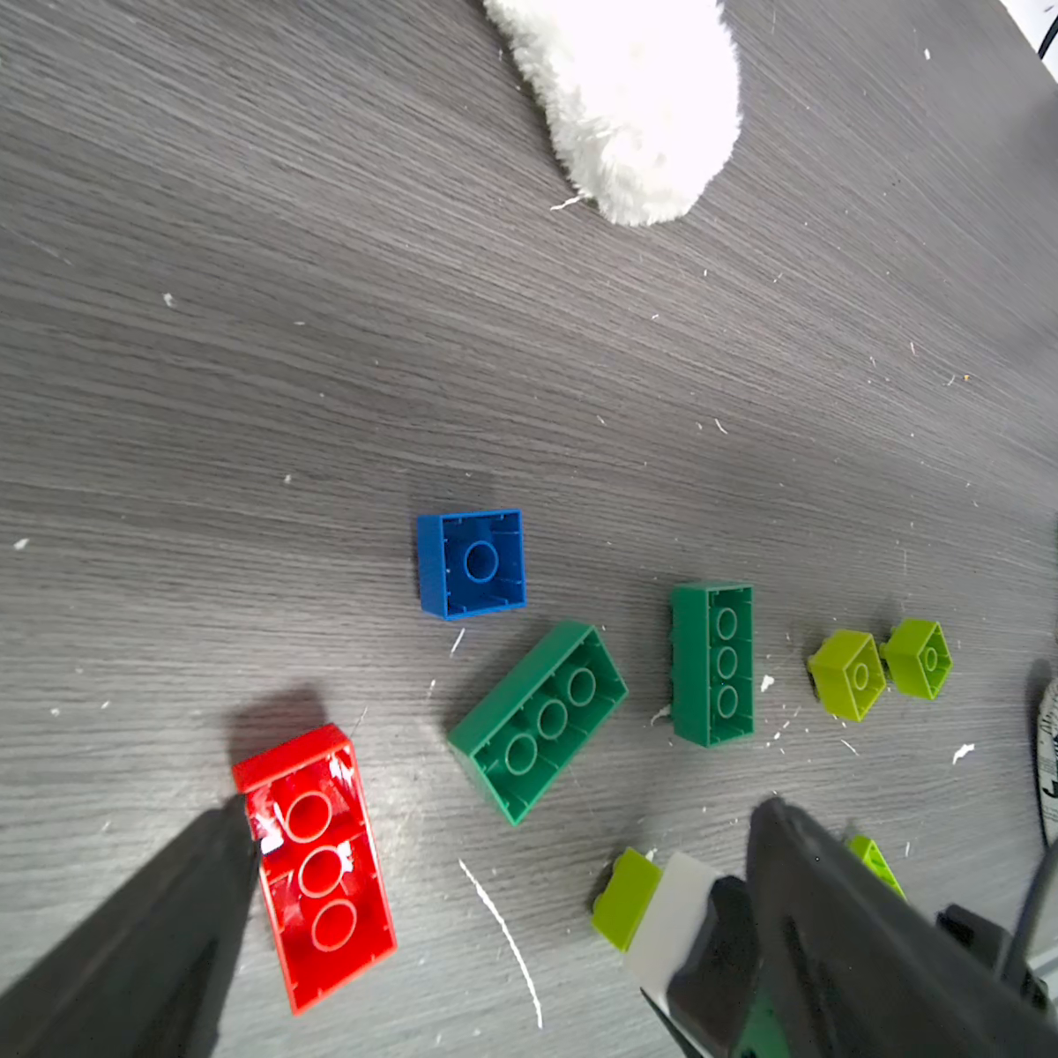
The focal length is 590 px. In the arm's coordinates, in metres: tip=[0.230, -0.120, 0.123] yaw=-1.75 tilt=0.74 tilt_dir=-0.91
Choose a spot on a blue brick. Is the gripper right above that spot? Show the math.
Blue brick: at (465, 545)
Going straight down, the gripper lands at: (311, 698)
Error right in the image ~ 0.044 m
Error up in the image ~ 0.045 m
Image right, in the arm's axes = (cos(yaw), sin(yaw)) = (cos(-1.75), sin(-1.75)) = (-0.178, -0.984)
Image up, in the arm's axes = (-sin(yaw), cos(yaw)) = (0.984, -0.178)
Move = error right * image right + error up * image up = 0.044 * (-0.178, -0.984) + 0.045 * (0.984, -0.178) = (0.036, -0.051) m
Goal = tip + move = (0.230, -0.120) + (0.036, -0.051) = (0.266, -0.171) m
Distance to move = sqrt(0.036**2 + (-0.051)**2) = 0.062 m
Lined up (within 0.02 m)? 0.062 >= 0.02, so no
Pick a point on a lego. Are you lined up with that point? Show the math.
Lego: at (536, 718)
Going straight down, the gripper lands at: (311, 698)
Error right in the image ~ 0.072 m
Error up in the image ~ -0.011 m
Image right, in the arm's axes = (cos(yaw), sin(yaw)) = (cos(-1.75), sin(-1.75)) = (-0.178, -0.984)
Image up, in the arm's axes = (-sin(yaw), cos(yaw)) = (0.984, -0.178)
Move = error right * image right + error up * image up = 0.072 * (-0.178, -0.984) + (-0.011) * (0.984, -0.178) = (-0.024, -0.069) m
Goal = tip + move = (0.230, -0.120) + (-0.024, -0.069) = (0.206, -0.189) m
Distance to move = sqrt((-0.024)**2 + (-0.069)**2) = 0.073 m
Lined up (within 0.02 m)? 0.073 >= 0.02, so no
